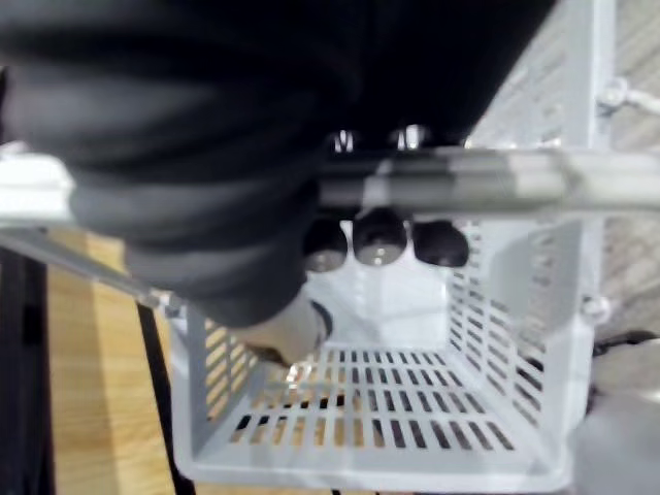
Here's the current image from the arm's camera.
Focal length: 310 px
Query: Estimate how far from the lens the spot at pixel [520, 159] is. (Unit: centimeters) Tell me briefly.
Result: Seen from the camera, the spot at pixel [520, 159] lies at a depth of 7.6 centimeters.
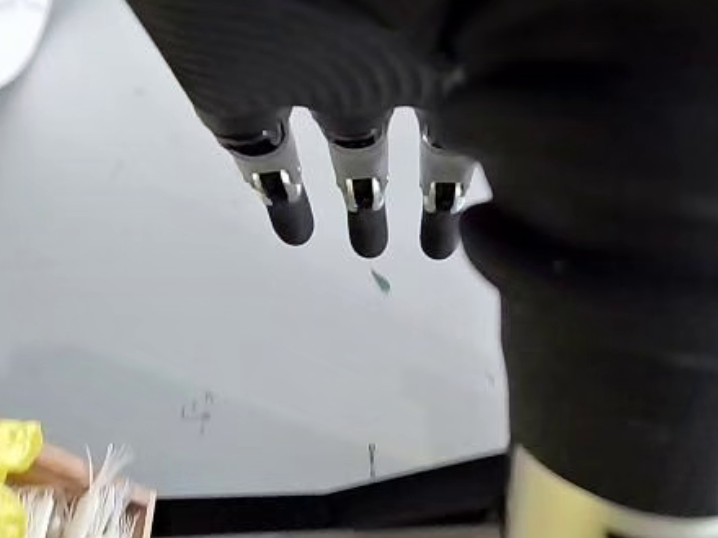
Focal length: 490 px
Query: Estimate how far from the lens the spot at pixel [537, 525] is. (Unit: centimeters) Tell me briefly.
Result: Seen from the camera, the spot at pixel [537, 525] lies at a depth of 8.6 centimeters.
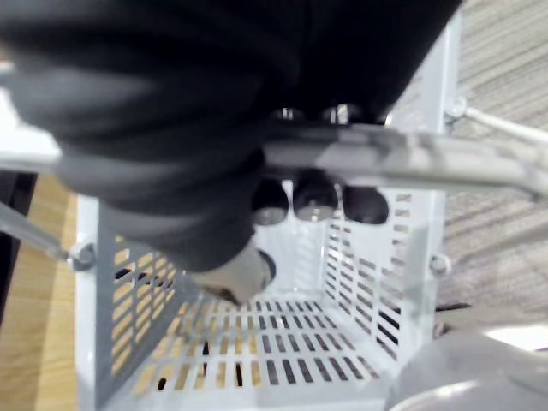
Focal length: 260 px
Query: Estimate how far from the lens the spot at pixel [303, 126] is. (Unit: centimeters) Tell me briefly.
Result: Seen from the camera, the spot at pixel [303, 126] lies at a depth of 7.2 centimeters.
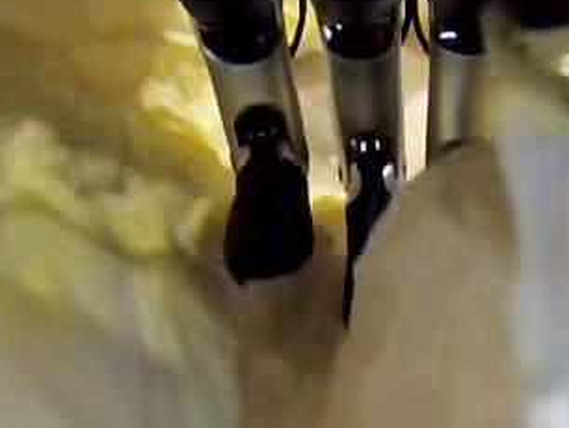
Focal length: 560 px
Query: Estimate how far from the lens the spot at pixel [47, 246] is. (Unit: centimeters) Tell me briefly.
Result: Seen from the camera, the spot at pixel [47, 246] lies at a depth of 13.0 centimeters.
